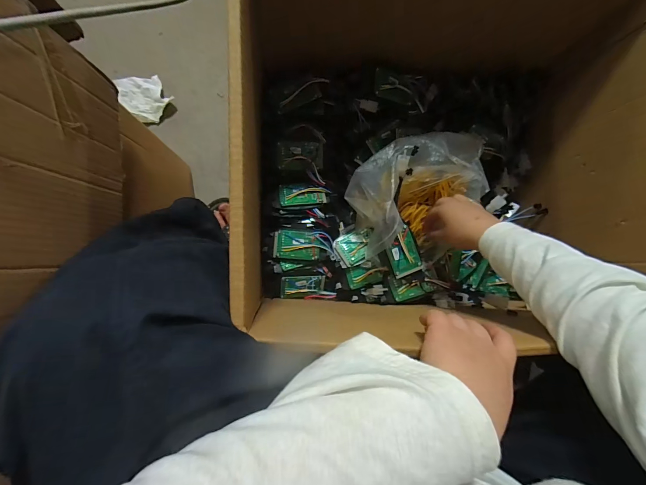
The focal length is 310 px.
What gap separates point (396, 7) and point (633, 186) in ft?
1.37

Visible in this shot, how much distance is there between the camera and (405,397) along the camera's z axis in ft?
0.65

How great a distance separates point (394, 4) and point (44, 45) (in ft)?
1.49

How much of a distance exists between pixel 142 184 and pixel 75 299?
0.28 metres

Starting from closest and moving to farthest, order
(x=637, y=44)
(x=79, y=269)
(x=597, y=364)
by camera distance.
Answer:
(x=79, y=269), (x=597, y=364), (x=637, y=44)

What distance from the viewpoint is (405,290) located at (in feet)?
1.80

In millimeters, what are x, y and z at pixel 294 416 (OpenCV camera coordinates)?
(-18, 110, 198)

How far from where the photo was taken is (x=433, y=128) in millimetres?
567

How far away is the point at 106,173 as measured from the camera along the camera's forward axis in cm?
34.6

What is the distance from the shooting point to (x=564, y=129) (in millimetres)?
505

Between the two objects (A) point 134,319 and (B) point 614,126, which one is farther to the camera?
(B) point 614,126

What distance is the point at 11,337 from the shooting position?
0.614ft

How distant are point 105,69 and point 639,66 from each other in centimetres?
86.6

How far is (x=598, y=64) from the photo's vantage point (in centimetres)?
44.9

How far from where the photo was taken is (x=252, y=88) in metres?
0.51

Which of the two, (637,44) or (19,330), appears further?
(637,44)

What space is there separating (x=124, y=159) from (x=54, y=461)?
321 millimetres

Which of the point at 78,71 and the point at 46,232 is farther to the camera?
the point at 78,71

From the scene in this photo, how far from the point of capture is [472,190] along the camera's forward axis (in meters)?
0.54

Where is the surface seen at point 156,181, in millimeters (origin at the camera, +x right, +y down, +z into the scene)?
(-253, -93, 475)

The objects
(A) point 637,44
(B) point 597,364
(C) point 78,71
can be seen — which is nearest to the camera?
(B) point 597,364

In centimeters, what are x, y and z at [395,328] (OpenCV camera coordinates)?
(8.0, 9.4, 34.5)

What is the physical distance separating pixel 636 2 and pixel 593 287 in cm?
39.2
